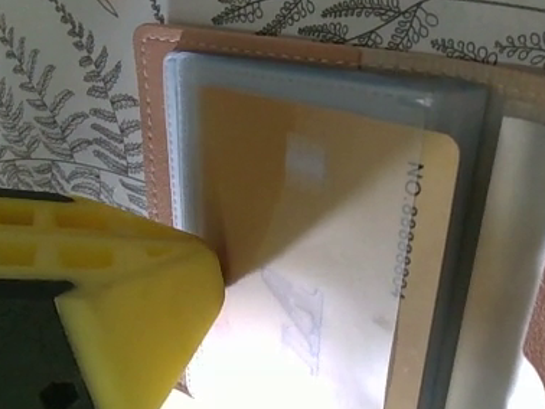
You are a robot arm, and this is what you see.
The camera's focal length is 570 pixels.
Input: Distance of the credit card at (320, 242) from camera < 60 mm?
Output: Nope
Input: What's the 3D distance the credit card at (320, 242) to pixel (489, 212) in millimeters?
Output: 31 mm
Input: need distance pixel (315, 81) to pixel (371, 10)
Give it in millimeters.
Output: 18 mm
